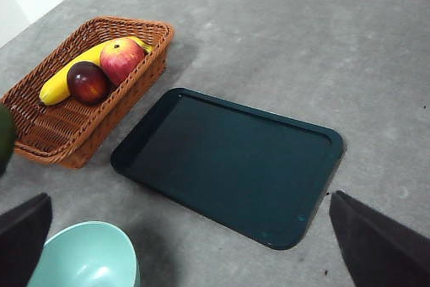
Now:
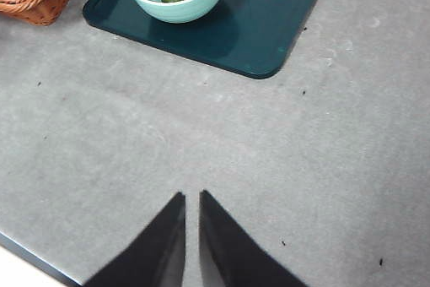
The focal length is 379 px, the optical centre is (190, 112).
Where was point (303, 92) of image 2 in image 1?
[325, 272]
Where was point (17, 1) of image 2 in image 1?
[49, 154]
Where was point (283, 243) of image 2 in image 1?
out of view
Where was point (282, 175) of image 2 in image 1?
out of view
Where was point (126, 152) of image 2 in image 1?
out of view
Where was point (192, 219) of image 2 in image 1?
out of view
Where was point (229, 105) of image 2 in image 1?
[244, 279]
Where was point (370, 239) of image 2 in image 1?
out of view
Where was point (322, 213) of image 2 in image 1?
out of view
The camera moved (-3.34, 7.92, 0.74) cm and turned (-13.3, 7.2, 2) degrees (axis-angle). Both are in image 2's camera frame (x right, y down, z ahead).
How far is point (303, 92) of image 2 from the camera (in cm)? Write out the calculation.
Same point in image 1: (325, 272)
Lens distortion: small
Without the rotation = (325, 272) rotated by (13.3, -7.2, -2) degrees = (270, 169)
Shift in y = 169 - 92 = 77 px
Pixels from centre = 169 - 112 = 57 px
Depth = (focal length · move down - pixels from centre · move ahead) / shift = (379 · 7.92 - 57 · 0.74) / 77 = (3001.68 - 42.18) / 77 = 2959.5 / 77 = 38.4 cm
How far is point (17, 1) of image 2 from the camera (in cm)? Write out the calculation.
Same point in image 1: (49, 154)
Lens distortion: small
Without the rotation = (49, 154) rotated by (13.3, -7.2, -2) degrees = (-8, 71)
Shift in y = 71 - 1 = 70 px
Pixels from centre = 71 - 112 = -41 px
Depth = (focal length · move down - pixels from centre · move ahead) / shift = (379 · 7.92 - (-41) · 0.74) / 70 = (3001.68 - (-30.34)) / 70 = 3032.02 / 70 = 43.3 cm
